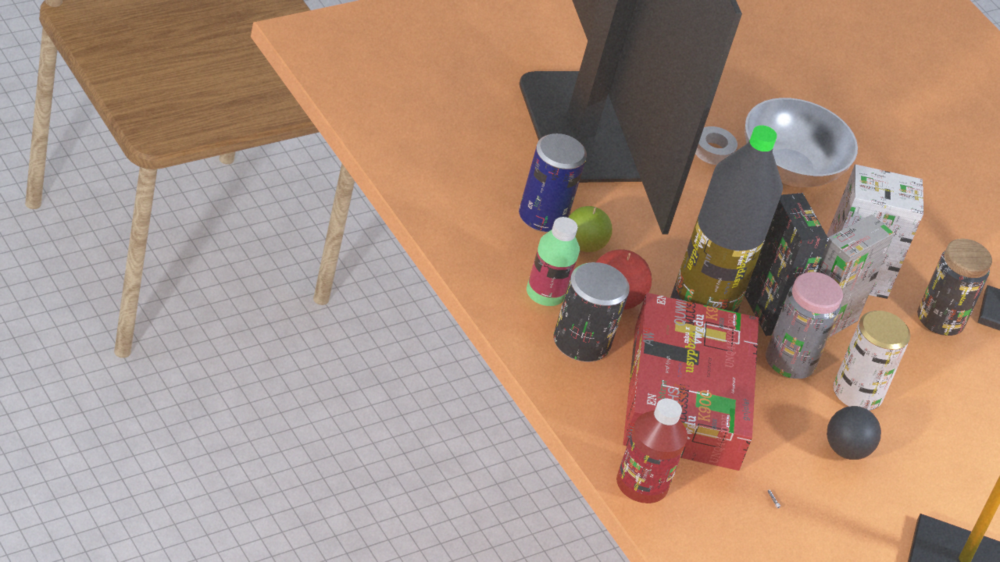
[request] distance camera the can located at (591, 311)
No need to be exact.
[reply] around 11 feet
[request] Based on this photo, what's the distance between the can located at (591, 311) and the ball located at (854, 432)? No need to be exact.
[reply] around 1 foot
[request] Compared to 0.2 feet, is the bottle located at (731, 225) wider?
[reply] yes
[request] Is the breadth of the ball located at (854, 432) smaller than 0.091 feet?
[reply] no
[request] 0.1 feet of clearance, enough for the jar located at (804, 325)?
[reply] no
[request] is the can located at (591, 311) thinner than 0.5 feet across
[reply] yes
